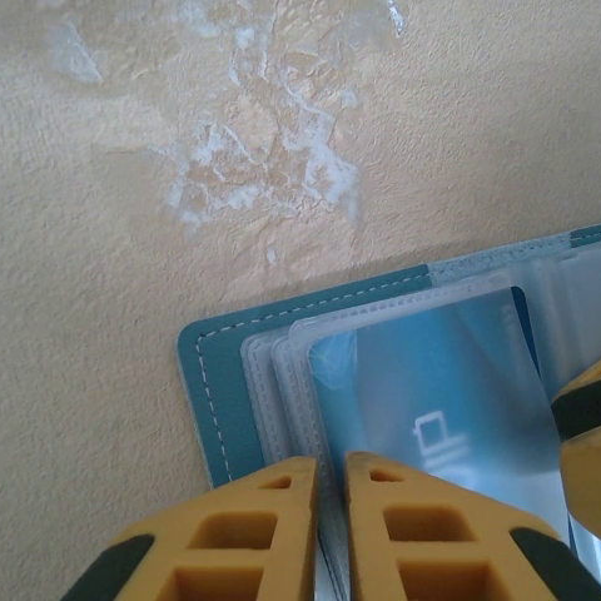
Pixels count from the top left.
Input: Please say which way the card holder near [209, 376] must be moved horizontally for it to be centred in this photo.
Output: Right.
Input: In the wrist camera image, does the card holder near [209, 376] need to be moved right or left to be at the blue credit card near [428, 376]?
Output: Right.
Input: Would a 20 millimeters forward shift leave the gripper's fingertips beyond the card holder near [209, 376]? (Y/N)
Output: Y.
